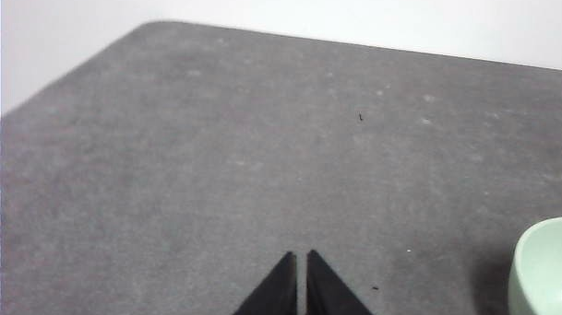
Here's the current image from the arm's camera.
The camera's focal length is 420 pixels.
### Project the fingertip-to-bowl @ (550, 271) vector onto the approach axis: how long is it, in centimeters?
11.5 cm.

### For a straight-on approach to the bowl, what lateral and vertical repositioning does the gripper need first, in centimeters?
15.2 cm right, 8.2 cm down.

